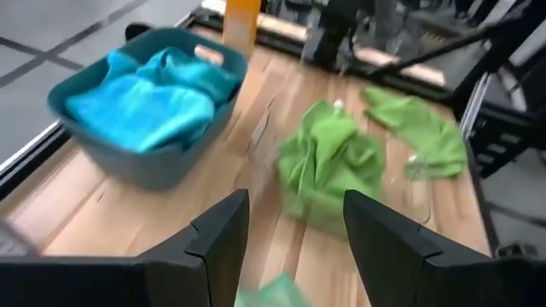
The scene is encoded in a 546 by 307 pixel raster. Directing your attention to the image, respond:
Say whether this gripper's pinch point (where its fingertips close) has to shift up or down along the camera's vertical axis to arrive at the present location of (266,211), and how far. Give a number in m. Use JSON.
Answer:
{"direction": "down", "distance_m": 0.069}

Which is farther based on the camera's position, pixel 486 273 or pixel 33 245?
pixel 33 245

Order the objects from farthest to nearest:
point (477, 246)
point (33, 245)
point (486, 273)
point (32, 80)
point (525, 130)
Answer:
point (32, 80) > point (525, 130) > point (477, 246) > point (33, 245) > point (486, 273)

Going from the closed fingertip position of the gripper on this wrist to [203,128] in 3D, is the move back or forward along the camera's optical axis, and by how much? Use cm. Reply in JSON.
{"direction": "forward", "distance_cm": 28.2}

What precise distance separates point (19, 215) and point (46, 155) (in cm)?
9.5

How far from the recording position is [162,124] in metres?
0.380

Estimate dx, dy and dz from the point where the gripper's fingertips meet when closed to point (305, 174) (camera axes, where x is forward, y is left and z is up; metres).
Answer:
(0.283, -0.034, -0.007)

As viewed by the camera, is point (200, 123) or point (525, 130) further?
point (525, 130)

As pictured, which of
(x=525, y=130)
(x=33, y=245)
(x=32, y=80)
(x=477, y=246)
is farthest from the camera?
(x=32, y=80)

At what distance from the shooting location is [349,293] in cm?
38.1

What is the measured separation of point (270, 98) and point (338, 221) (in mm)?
322

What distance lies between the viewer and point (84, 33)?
2057 millimetres

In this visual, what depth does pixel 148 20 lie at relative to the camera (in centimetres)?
234.5

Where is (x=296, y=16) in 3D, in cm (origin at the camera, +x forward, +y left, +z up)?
(252.4, -20.0, 127.7)

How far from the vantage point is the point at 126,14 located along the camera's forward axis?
2.331 m

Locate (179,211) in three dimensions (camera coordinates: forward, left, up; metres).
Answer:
(0.413, 0.142, -0.083)

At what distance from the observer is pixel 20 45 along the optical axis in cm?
184.4

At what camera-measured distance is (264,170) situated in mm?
488

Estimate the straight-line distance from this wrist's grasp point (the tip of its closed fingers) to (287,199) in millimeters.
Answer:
330

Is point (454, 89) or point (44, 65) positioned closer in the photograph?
point (454, 89)

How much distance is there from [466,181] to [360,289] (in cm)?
35.0

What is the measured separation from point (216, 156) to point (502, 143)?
2.526 feet

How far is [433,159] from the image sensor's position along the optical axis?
0.571m

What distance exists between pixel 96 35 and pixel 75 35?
138mm

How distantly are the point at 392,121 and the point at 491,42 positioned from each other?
0.272 metres

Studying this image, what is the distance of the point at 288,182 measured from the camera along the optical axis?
16.41 inches

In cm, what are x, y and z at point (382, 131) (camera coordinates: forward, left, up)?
(61.4, -24.0, 5.3)
